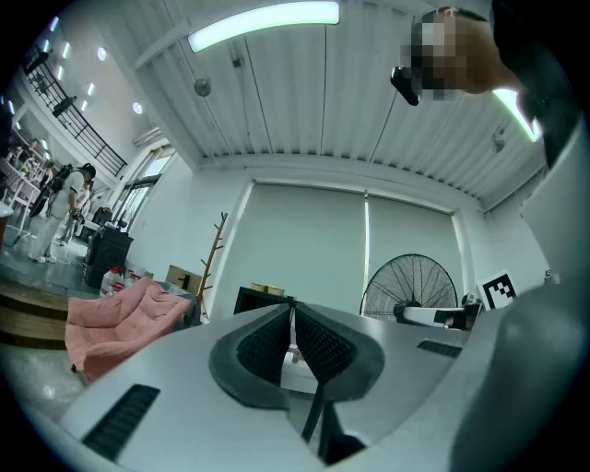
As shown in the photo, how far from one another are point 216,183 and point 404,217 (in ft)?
9.27

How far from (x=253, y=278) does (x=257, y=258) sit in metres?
0.25

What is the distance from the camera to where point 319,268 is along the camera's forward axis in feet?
5.03

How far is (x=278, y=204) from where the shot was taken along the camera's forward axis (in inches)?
74.20

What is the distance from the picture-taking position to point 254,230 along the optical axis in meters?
1.77

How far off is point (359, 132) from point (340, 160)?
46.4 cm

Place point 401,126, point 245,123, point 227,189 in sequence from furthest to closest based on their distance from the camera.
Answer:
point 227,189 → point 245,123 → point 401,126

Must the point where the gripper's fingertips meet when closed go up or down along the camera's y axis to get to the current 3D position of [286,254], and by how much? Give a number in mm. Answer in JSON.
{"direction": "down", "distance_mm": 167}

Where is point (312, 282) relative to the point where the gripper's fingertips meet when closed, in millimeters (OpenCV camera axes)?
(208, 460, 1375)

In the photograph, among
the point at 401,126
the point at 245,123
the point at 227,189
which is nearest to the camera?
the point at 401,126

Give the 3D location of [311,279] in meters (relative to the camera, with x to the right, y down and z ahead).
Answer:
(0.207, 0.485, 1.496)

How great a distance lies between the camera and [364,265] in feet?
4.90

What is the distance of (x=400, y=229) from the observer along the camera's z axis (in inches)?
62.32

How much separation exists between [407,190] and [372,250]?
3.479 feet

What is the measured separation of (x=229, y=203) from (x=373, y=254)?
195.9cm

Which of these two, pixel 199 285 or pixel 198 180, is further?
pixel 198 180

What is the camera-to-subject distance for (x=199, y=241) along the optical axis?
5.221 feet

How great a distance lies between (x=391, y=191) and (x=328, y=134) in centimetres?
115.8

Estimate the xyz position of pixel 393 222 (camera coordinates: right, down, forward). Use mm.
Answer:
(1351, -183, 1625)

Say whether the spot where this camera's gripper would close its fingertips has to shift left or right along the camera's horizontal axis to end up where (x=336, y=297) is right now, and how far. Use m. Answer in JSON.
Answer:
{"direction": "right", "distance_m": 0.476}

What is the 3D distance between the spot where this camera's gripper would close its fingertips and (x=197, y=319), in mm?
1325

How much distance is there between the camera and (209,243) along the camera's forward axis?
1.56 metres

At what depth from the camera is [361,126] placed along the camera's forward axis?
4.140ft

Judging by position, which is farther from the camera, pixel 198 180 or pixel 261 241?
pixel 198 180

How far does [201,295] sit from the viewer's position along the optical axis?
1.05 metres

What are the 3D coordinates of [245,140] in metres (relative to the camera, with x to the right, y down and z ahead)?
(-0.680, -1.395, 1.733)

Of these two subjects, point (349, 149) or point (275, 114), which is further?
point (349, 149)
